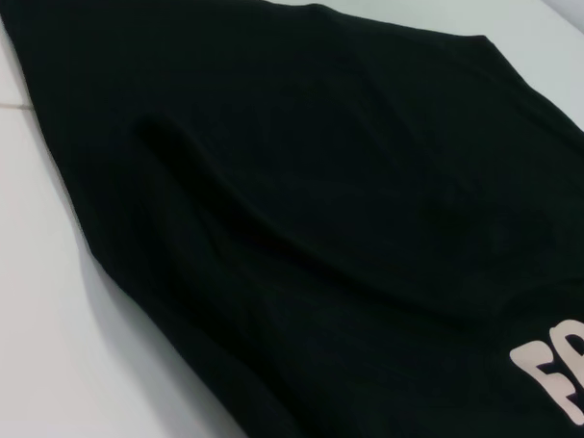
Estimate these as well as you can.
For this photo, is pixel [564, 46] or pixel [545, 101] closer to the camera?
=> pixel [545, 101]
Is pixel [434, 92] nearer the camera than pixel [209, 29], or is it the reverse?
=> pixel [209, 29]
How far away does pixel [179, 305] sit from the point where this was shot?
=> 23.7 centimetres
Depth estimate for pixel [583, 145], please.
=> 53.4 centimetres
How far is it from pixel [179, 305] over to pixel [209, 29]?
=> 24.7 centimetres
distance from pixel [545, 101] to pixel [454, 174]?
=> 23.1 centimetres
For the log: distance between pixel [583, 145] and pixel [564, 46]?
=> 32.9 centimetres
